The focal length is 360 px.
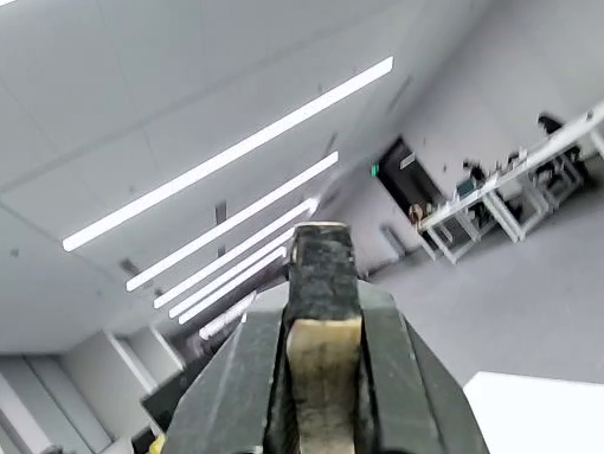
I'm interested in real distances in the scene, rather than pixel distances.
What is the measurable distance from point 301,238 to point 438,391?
0.144 ft

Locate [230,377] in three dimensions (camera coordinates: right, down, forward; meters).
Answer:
(-0.013, 0.027, 0.063)

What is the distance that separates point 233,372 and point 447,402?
0.038 m

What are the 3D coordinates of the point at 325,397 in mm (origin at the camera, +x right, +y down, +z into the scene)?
(5, 35, 70)

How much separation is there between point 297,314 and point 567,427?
2.010 ft

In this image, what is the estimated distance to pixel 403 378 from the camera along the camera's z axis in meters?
0.059

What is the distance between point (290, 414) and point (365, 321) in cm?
2.4

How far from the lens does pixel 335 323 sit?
0.064m

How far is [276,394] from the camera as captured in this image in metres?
0.060

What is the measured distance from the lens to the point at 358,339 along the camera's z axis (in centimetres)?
6.5

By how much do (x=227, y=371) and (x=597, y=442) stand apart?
1.909 ft

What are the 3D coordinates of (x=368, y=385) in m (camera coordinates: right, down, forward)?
(0.012, 0.028, 0.059)

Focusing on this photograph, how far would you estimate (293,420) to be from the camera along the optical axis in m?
0.070

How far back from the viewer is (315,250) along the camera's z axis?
8.1 centimetres

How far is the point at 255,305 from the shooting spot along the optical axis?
7.9 cm

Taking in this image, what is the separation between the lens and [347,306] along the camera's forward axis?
6.7 cm

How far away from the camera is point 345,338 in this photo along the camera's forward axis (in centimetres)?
6.5
